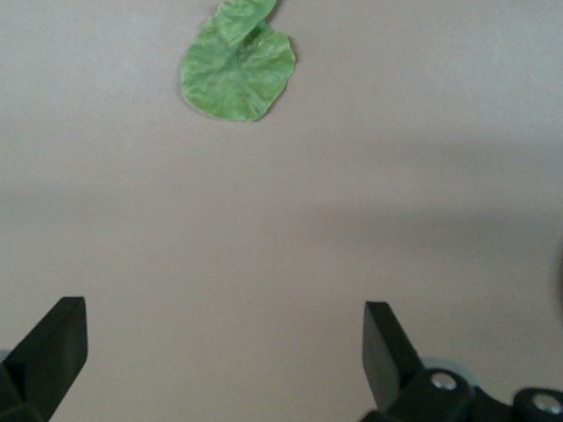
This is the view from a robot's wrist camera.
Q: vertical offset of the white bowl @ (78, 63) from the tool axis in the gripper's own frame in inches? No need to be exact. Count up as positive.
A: White bowl not found
Q: Can the camera see the lettuce right now?
A: Yes
